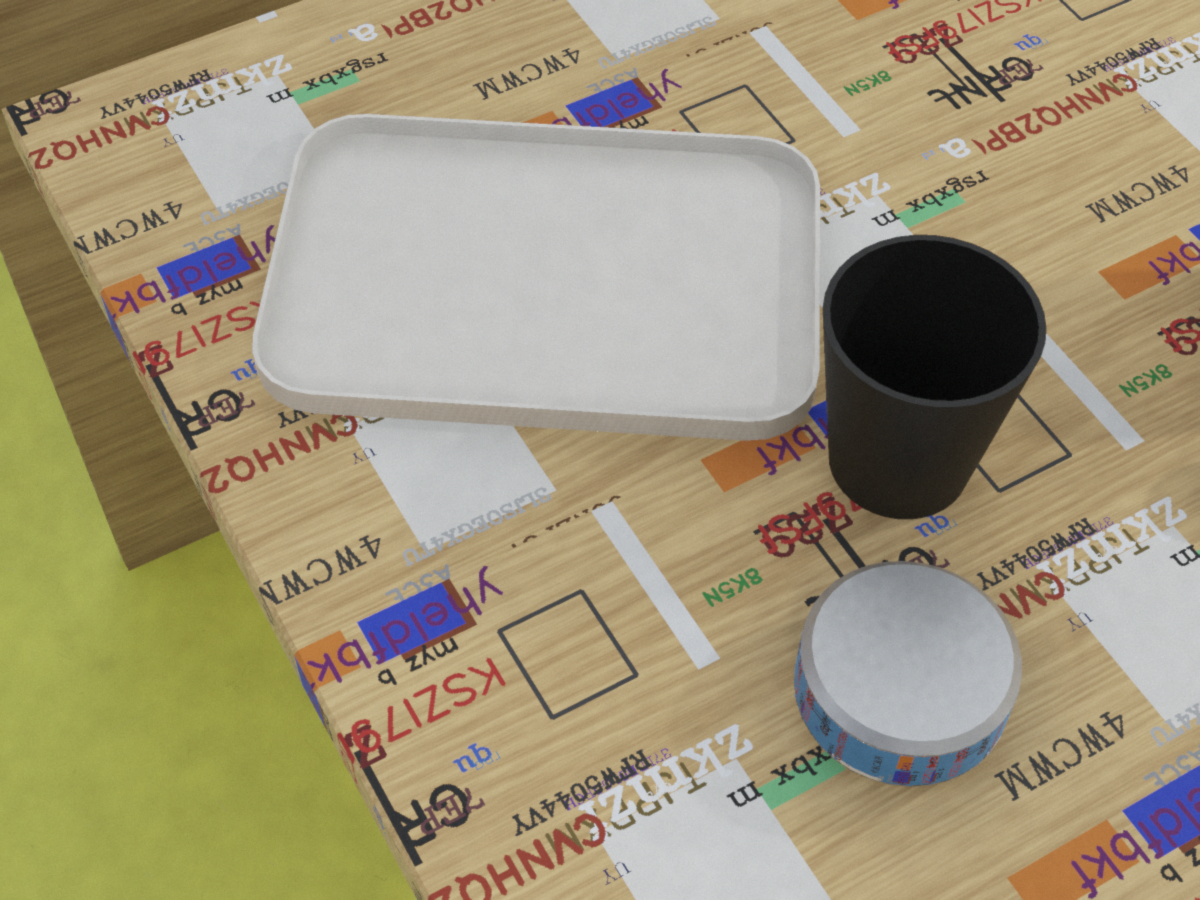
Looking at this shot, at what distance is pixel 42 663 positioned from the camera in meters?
1.586

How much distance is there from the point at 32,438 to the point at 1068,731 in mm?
1253

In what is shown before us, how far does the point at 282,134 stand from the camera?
89.9 cm

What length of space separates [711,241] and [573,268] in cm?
6.7

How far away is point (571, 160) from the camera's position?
2.906 ft

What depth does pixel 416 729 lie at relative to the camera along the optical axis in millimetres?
711

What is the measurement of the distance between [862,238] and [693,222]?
0.265ft

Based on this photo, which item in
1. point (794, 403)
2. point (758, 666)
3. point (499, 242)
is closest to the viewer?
point (758, 666)

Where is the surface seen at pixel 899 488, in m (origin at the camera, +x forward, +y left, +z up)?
(0.745, -0.123, -0.016)

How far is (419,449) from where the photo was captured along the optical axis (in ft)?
2.587

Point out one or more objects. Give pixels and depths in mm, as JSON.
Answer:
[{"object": "cup", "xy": [923, 348], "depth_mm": 773}]

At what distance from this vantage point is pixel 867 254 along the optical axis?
0.727 m

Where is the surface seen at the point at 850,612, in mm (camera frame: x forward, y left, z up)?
(702, -97, -63)

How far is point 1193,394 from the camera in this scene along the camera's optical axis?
2.654ft

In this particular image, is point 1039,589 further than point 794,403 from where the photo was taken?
No

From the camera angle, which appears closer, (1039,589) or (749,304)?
(1039,589)

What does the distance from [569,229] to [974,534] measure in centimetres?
24.2

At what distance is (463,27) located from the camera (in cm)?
94.5
